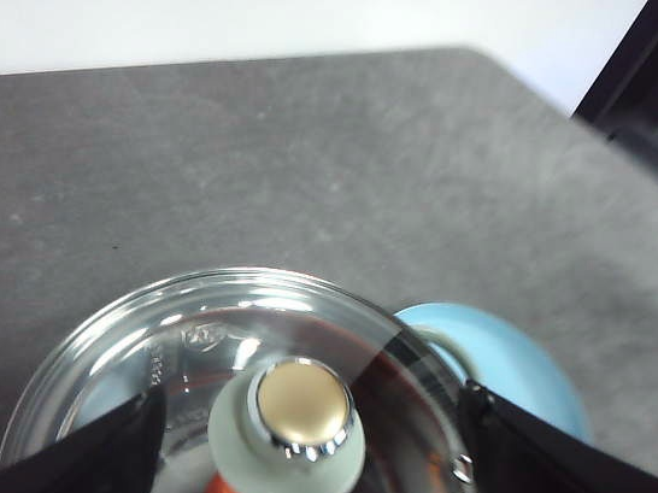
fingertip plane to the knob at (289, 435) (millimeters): 68
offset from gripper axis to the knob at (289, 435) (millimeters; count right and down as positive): (-9, 59)
